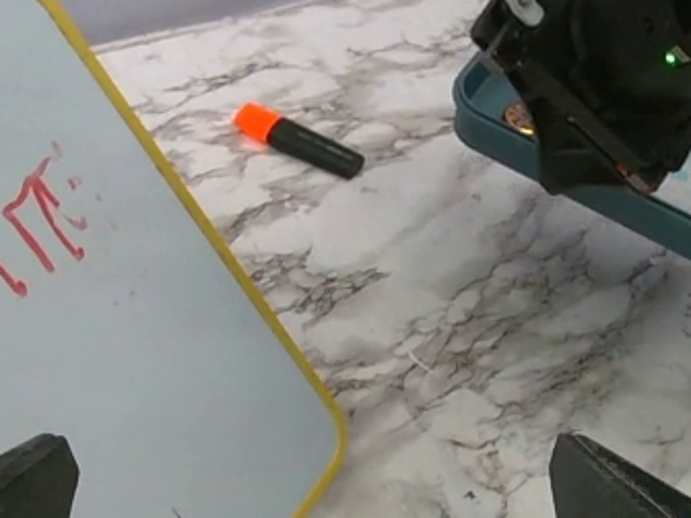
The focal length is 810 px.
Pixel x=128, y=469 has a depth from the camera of 34 cm.
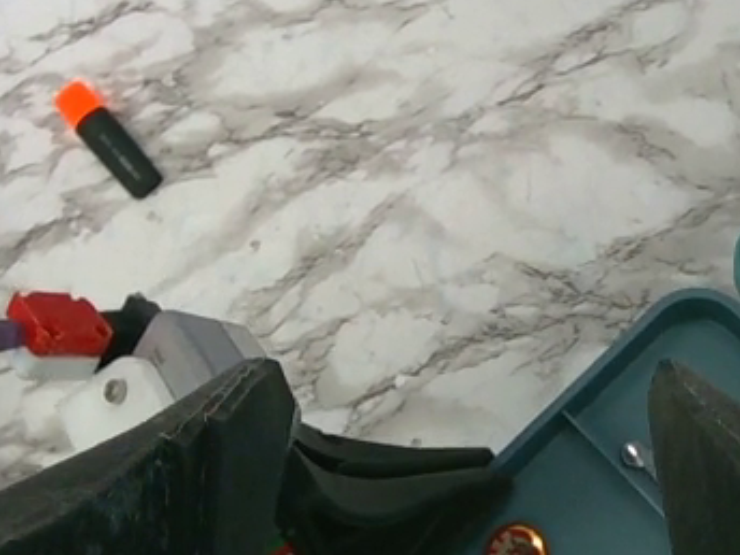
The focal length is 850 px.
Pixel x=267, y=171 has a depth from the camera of 56 cm.
